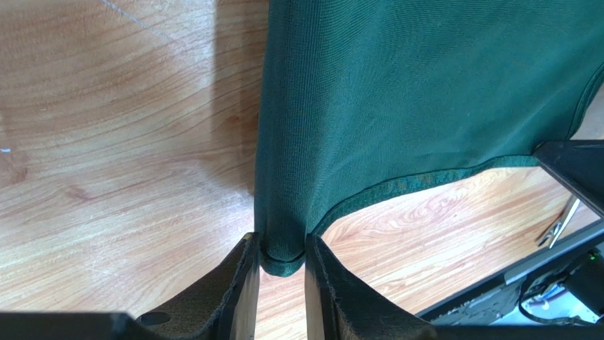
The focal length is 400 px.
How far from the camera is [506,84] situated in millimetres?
214

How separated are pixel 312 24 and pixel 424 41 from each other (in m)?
0.064

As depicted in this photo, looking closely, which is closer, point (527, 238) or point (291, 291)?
point (291, 291)

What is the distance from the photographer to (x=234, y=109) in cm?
14.4

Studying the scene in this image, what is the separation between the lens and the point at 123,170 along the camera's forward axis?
0.135 meters

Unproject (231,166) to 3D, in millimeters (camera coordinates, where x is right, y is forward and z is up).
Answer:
(-28, 158, 1)

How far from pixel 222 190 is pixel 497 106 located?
0.155 metres

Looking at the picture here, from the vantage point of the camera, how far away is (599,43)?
0.767 ft

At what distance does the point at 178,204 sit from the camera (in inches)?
6.18

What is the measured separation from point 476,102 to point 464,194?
87mm

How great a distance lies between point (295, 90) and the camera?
134 mm

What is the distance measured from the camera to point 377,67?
16.2cm

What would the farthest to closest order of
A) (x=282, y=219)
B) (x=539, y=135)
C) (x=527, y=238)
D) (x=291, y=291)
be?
(x=527, y=238), (x=539, y=135), (x=291, y=291), (x=282, y=219)

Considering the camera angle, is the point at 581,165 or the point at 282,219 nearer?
the point at 282,219

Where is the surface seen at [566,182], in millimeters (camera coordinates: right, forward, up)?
(162, 249, -8)

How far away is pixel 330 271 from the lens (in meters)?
0.104

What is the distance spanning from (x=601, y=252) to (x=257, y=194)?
576mm

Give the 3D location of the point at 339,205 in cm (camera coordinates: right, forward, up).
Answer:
(1.8, 20.3, -1.8)

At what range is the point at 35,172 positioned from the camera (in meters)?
0.120

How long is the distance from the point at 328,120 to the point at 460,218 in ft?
0.630

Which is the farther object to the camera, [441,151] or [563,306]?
[563,306]

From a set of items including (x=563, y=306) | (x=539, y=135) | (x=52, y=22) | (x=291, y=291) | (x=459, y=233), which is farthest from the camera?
(x=563, y=306)

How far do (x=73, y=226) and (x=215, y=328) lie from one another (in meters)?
0.100
